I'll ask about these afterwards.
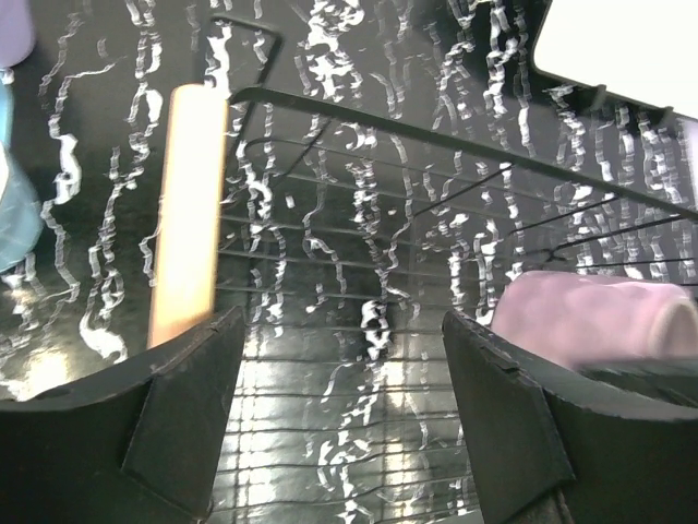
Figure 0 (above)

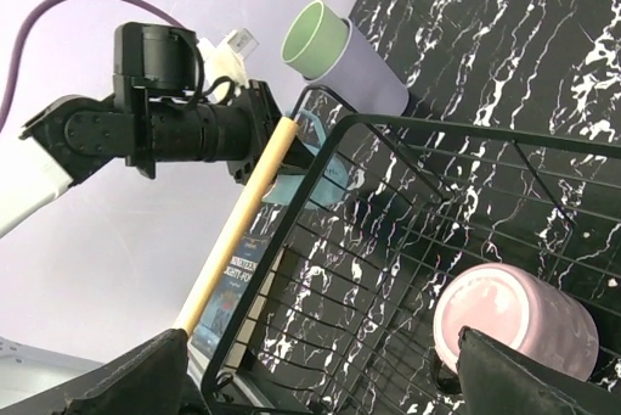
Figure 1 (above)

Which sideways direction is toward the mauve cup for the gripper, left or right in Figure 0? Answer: right
